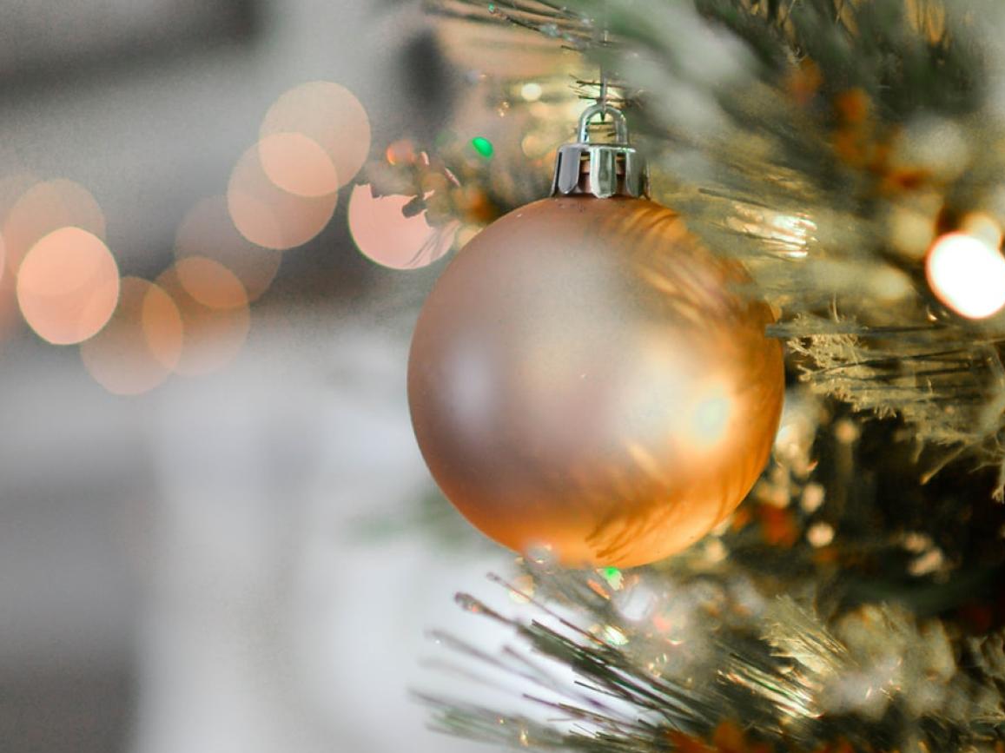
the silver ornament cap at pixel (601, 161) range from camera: 25 cm.
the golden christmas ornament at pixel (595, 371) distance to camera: 23 cm.
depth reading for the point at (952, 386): 22 cm.
